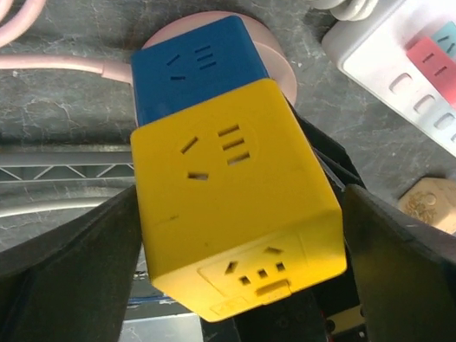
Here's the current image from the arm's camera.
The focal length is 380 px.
- From the camera's view, is the blue cube near (x=195, y=67) positioned to the right of the gripper?
A) No
B) Yes
- A
- Considering only straight-line distance, is the yellow cube near (x=234, y=188) within 20 millimeters of the gripper's fingertips?
A) Yes
B) No
- B
- With respect to the picture, does the blue cube near (x=195, y=67) head down or up to reach the yellow cube near (x=234, y=188)?
A) up
B) down
- B
